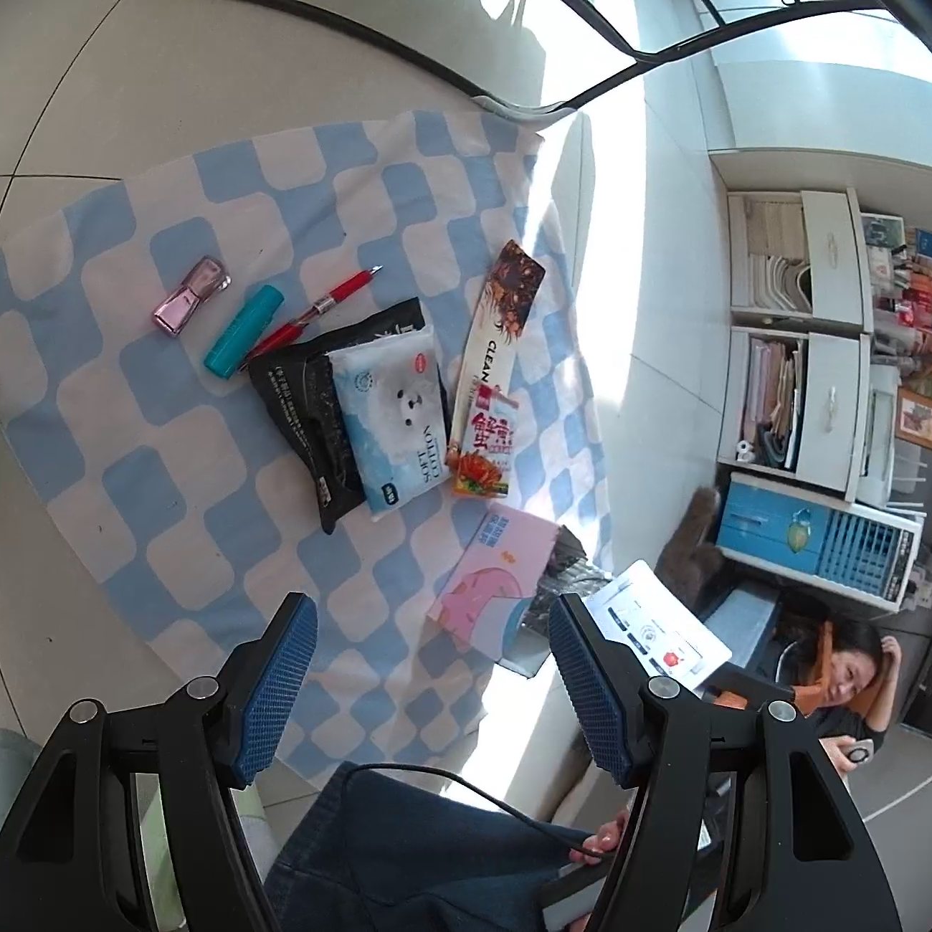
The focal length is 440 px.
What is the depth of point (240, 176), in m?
0.235
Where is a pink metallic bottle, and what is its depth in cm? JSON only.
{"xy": [191, 296], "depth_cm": 23.0}
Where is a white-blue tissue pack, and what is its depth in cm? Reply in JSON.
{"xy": [395, 424], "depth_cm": 34.1}
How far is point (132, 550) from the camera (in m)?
0.253
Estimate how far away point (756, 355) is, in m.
0.931
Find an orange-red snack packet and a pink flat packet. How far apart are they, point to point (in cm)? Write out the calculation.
Orange-red snack packet: at (483, 452), depth ≈ 41.9 cm
Pink flat packet: at (494, 585), depth ≈ 42.2 cm
Difference across the image ≈ 12.9 cm
Depth difference = 42.2 − 41.9 = 0.3 cm
Distance = √(difference across the image² + depth difference²) = √(12.9² + 0.3²) = 12.9 cm
